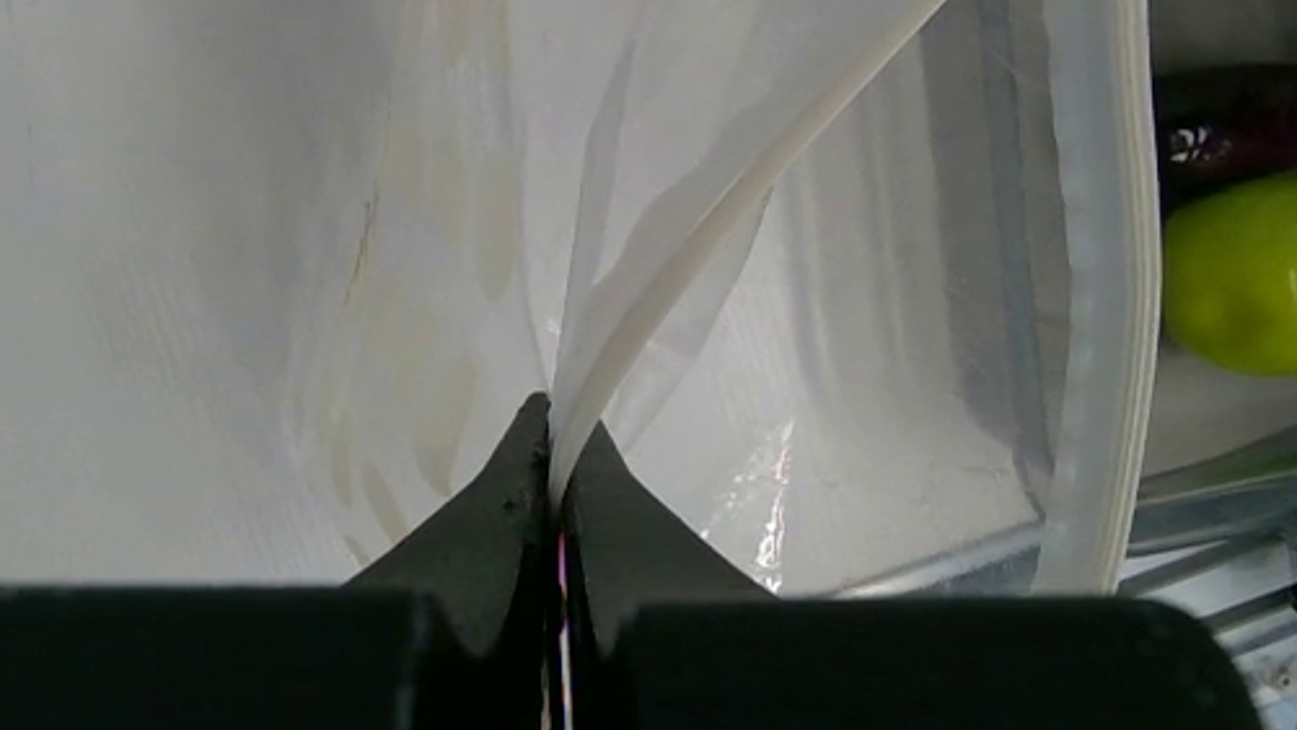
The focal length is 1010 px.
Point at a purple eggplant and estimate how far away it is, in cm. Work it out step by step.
Position in the image: (1238, 122)
Endpoints: (1263, 66), (1277, 172)
Size in pixels = sqrt((1277 - 1263)**2 + (172 - 66)**2) = 107 px
Actual size ~ 4.0 cm
Depth = focal length * actual size / size in pixels = 1010 * 4.0 / 107 = 37.8 cm
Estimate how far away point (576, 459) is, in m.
0.115
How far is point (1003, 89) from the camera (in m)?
0.393
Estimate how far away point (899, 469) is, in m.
0.400
